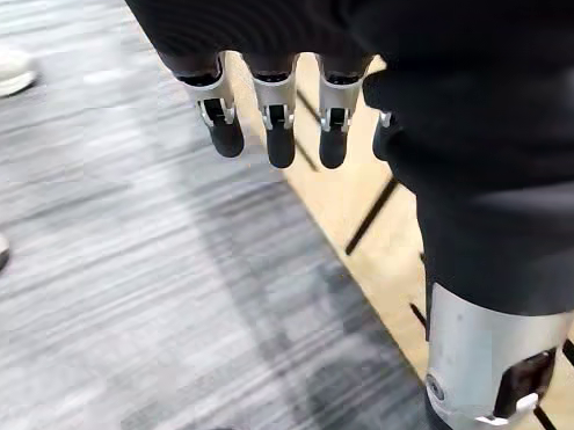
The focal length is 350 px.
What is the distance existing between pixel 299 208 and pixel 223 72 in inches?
22.98

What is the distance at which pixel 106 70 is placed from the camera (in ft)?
2.85

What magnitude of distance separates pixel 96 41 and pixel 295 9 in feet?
3.36

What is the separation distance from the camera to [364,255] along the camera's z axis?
0.51 m

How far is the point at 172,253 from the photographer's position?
0.65 meters

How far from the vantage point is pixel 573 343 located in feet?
0.79

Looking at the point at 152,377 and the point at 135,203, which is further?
the point at 135,203

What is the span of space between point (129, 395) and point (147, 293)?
159 millimetres

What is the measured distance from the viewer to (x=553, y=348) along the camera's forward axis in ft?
0.29

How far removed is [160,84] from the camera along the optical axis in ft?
2.81

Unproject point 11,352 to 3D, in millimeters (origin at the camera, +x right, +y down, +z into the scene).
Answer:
(-410, 207, 543)

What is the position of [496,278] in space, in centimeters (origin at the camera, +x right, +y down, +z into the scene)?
(5.0, 1.5, 7.9)

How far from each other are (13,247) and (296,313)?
49.0 cm

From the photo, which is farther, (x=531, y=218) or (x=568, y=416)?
(x=568, y=416)

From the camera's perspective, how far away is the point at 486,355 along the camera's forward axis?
0.09m

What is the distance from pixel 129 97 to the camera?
0.83 m

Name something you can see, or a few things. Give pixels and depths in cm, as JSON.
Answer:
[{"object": "floor", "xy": [109, 249], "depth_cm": 64.4}]

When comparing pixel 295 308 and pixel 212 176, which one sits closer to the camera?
pixel 295 308
